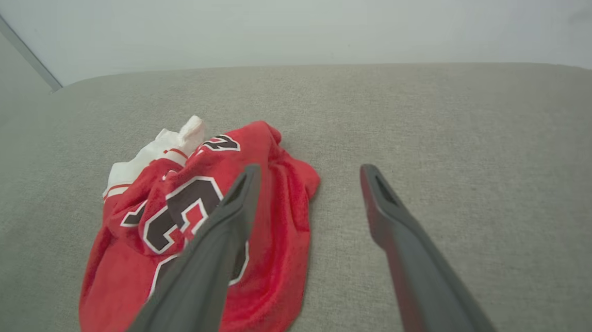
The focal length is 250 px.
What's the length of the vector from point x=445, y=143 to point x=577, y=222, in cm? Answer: 13 cm.
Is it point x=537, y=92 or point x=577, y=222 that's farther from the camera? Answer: Point x=537, y=92.
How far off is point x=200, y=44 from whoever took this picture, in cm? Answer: 64 cm.
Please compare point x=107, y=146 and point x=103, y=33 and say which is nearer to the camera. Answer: Point x=107, y=146.
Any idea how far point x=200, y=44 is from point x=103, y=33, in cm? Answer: 29 cm.
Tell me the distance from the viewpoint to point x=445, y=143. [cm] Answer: 26 cm.
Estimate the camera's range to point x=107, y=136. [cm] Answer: 37 cm.
